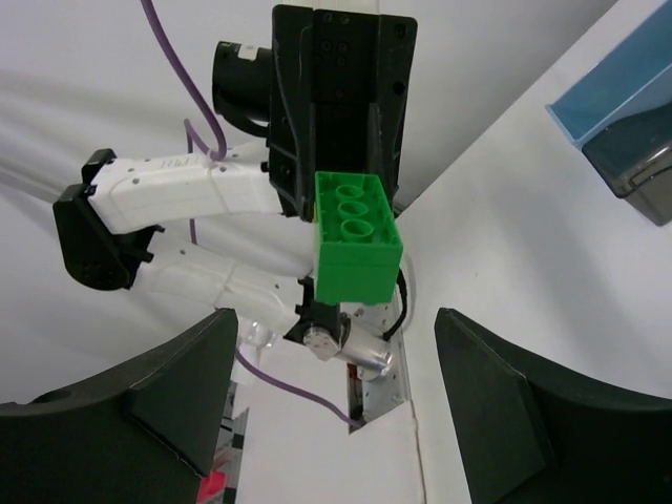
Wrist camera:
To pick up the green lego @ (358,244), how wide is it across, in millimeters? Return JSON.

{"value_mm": 31}

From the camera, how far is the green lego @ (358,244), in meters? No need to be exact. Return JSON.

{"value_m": 0.15}

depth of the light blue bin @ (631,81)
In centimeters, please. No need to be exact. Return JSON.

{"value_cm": 42}

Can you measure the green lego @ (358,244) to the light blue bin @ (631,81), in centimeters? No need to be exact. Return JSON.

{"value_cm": 43}

